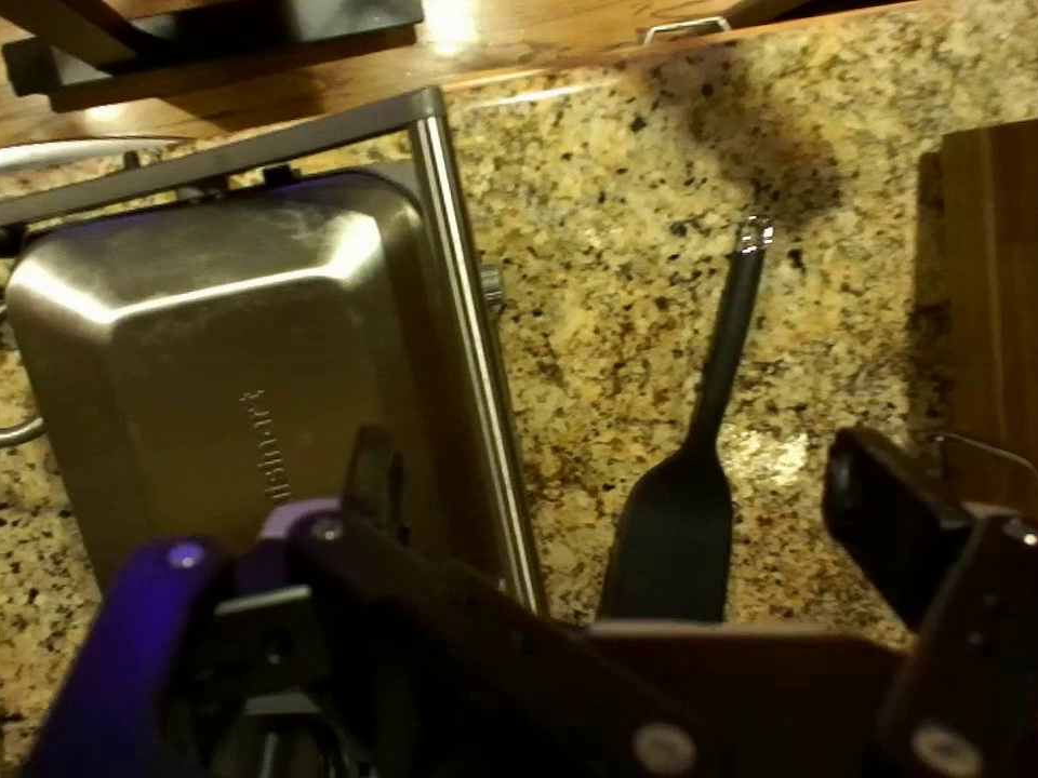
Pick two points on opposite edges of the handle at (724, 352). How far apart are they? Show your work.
Physical span ≈ 17.7 cm
Endpoints: (700, 447), (759, 217)
Span in pixels = √((759 - 700)² + (447 - 217)²) = 237 px
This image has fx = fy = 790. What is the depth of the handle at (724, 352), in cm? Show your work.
Depth = focal length × physical span / span in pixels = 790 × 17.7 / 237 = 59.0 cm
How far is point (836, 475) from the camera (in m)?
0.16
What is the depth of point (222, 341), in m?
0.41
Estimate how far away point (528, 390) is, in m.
0.59
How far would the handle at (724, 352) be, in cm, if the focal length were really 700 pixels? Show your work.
Depth = focal length × physical span / span in pixels = 700 × 17.7 / 237 = 52.3 cm
